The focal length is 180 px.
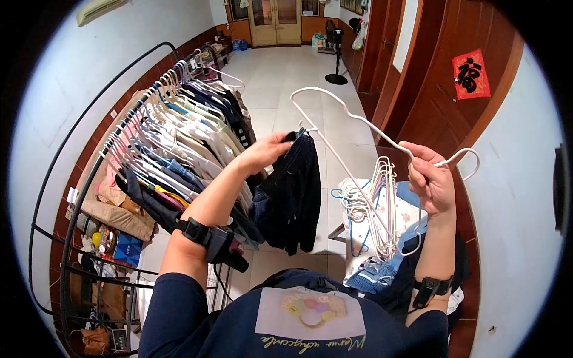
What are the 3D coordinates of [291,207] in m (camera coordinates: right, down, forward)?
(0.009, 0.045, 0.458)

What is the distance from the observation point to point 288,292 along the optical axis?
25.9 cm

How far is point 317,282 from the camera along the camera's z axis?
370mm

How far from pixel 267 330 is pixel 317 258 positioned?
1309 mm

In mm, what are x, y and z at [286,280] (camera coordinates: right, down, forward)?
(-4, 212, 393)

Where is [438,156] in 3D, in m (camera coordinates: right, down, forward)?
(0.237, -0.052, 0.214)

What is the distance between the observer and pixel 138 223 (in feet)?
4.600

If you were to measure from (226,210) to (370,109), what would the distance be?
2.285 m

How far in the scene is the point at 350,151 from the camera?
1.968 meters

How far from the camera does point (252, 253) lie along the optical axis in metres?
1.478

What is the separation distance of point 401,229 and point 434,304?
561mm

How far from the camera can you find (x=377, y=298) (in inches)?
20.33

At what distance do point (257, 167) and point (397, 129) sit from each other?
2.030m

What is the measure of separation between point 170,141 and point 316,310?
561 mm

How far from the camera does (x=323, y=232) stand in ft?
4.868

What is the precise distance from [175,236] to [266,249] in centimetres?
123.7

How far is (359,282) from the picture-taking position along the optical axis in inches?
22.08

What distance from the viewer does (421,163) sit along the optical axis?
222 millimetres
